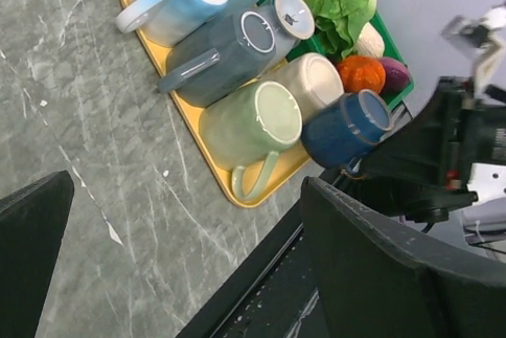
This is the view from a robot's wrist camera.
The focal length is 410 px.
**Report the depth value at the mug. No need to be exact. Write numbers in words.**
Four hundred nineteen millimetres.

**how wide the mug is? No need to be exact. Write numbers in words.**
Sixty-two millimetres.

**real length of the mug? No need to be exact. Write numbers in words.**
Ninety-six millimetres.

